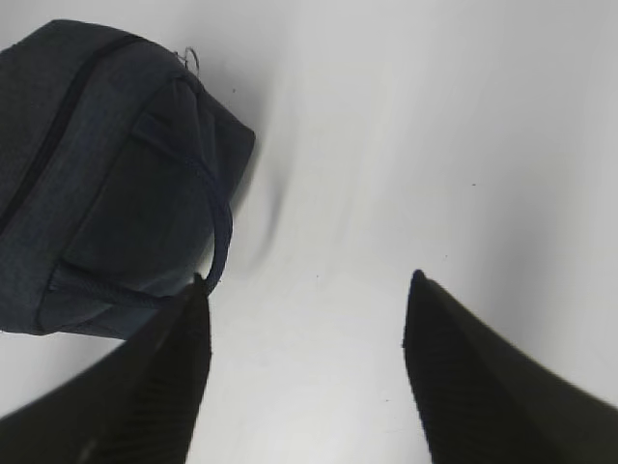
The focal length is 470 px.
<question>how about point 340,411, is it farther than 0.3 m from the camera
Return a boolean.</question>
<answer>true</answer>
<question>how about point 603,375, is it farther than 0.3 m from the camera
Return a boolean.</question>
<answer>true</answer>
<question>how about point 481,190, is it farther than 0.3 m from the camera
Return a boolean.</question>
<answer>true</answer>
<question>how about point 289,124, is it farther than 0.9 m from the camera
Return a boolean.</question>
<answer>false</answer>
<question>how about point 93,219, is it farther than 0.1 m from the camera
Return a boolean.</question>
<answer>true</answer>
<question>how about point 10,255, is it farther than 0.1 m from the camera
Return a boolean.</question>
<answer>true</answer>
